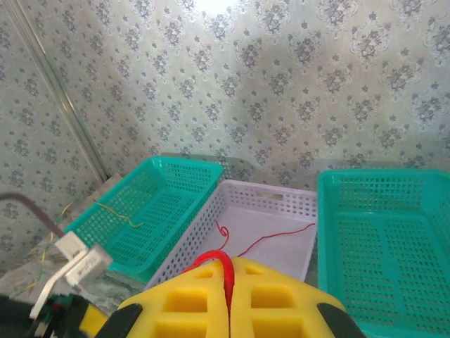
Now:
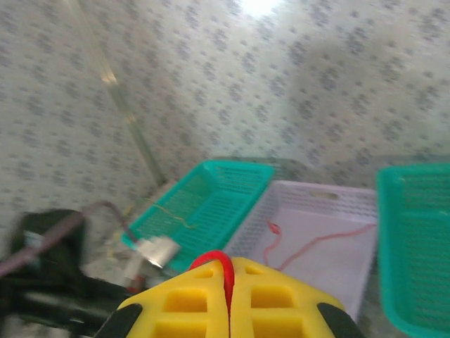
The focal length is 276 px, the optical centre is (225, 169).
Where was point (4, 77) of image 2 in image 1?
out of view
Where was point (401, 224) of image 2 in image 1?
[337, 223]
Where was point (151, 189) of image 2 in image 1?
[93, 184]
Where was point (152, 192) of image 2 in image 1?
[95, 188]
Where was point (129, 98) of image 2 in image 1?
[69, 84]
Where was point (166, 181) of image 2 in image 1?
[110, 176]
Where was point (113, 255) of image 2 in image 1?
[47, 257]
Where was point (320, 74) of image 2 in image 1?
[270, 79]
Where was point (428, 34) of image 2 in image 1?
[365, 52]
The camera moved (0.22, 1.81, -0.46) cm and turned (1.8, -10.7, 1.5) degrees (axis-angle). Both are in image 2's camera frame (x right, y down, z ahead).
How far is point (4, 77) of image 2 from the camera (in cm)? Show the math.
Same point in image 1: out of view, so can't triangulate
Depth ~ 66.1 cm
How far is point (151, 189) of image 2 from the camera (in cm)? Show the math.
Same point in image 1: (93, 184)
Lens distortion: small
With the camera's turn undone = (93, 184) rotated by (-1.8, 10.7, -1.5) degrees = (152, 194)
Parallax in y = 194 - 189 = 5 px, too small to triangulate
Depth ~ 105.8 cm
